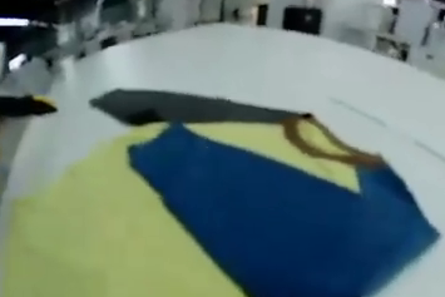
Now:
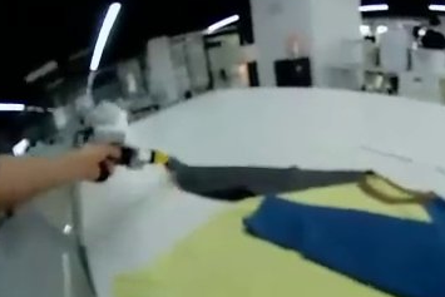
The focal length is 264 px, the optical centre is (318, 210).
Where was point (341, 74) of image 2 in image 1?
[353, 34]
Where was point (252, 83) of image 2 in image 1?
[258, 24]
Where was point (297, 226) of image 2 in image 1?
[182, 165]
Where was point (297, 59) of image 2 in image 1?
[309, 9]
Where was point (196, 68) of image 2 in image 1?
[209, 2]
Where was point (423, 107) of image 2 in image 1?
[422, 77]
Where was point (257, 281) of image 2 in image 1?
[104, 228]
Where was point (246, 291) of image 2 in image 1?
[89, 238]
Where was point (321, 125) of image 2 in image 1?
[293, 65]
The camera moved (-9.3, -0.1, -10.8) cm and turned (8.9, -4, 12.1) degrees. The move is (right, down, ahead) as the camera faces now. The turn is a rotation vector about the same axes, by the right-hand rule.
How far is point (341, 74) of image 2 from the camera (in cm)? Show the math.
Match in image 1: (353, 34)
Lens distortion: too large to triangulate
Depth by eye ~ 277.5 cm
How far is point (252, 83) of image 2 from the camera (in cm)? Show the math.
Match in image 1: (258, 24)
Lens distortion: too large to triangulate
Depth by eye ~ 318.6 cm
